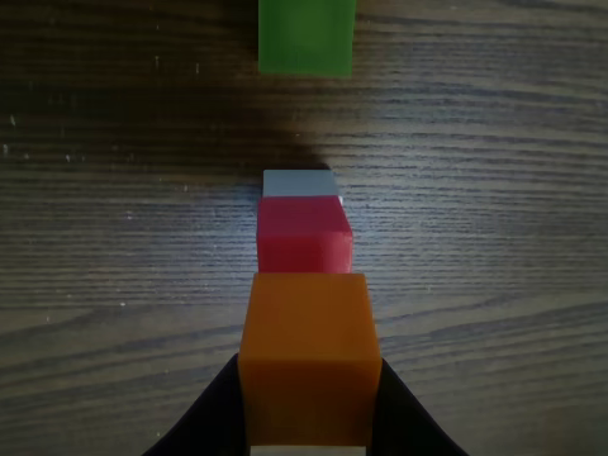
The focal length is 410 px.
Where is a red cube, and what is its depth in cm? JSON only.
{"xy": [305, 238], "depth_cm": 10.8}
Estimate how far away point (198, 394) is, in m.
0.200
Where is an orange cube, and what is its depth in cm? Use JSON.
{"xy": [309, 355], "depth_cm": 7.9}
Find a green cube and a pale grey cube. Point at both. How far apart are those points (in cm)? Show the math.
Green cube: at (305, 37), depth ≈ 11.1 cm
Pale grey cube: at (302, 185), depth ≈ 13.9 cm
Gap in the image plane ≈ 3.7 cm
Depth gap = 13.9 − 11.1 = 2.8 cm
Total distance = √(gap in the image plane² + depth gap²) = √(3.7² + 2.8²) = 4.6 cm
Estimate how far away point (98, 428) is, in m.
0.205
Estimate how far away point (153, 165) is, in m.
0.149
